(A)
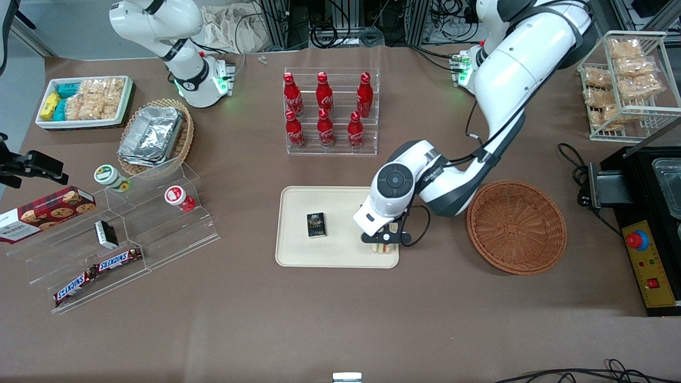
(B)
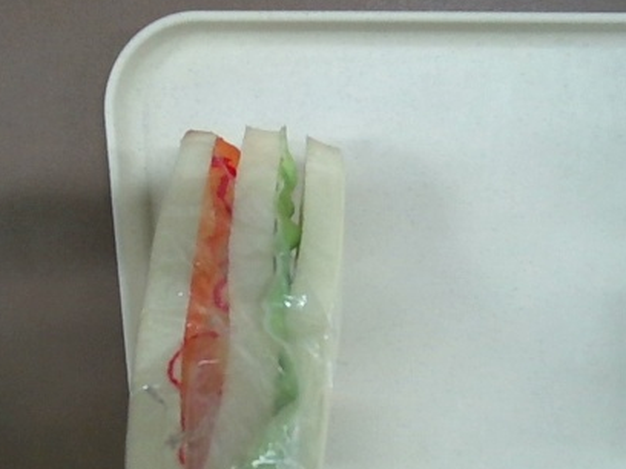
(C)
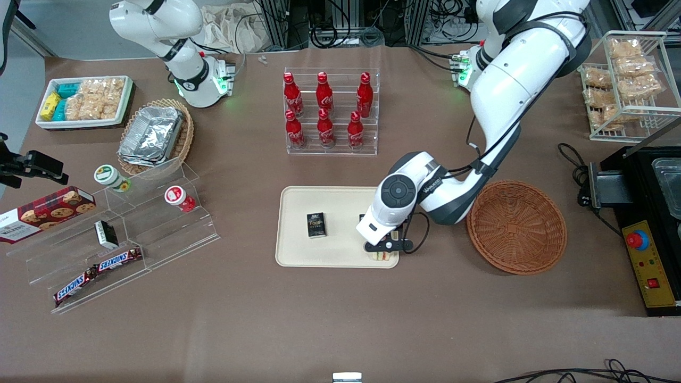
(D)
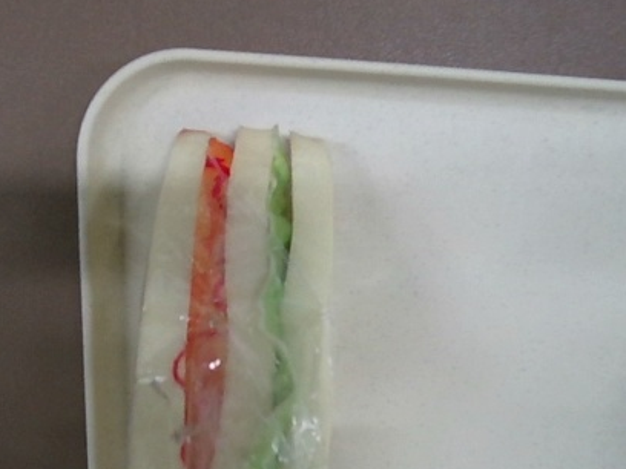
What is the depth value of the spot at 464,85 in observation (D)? 20.1cm
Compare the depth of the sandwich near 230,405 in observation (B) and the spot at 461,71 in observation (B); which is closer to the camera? The sandwich near 230,405 in observation (B)
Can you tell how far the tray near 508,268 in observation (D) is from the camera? 21.0cm
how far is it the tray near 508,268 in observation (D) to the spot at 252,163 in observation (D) 10.2cm
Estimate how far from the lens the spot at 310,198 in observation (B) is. 14.1cm
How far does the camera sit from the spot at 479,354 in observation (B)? 24.3cm
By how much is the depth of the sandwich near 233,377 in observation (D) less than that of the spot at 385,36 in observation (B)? 9.5cm
